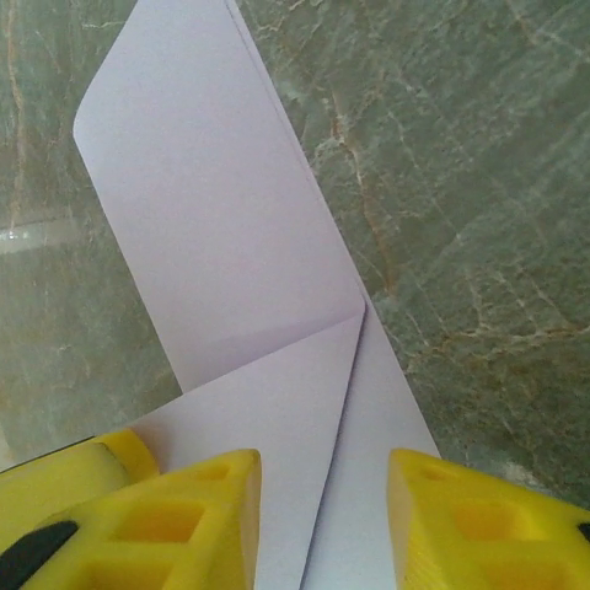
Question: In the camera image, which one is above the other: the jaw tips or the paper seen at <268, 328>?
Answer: The paper seen at <268, 328>.

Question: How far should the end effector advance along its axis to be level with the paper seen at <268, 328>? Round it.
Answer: Approximately 2 in.

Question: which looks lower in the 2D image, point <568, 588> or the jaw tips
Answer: Point <568, 588>.

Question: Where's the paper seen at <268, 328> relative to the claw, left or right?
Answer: Left.

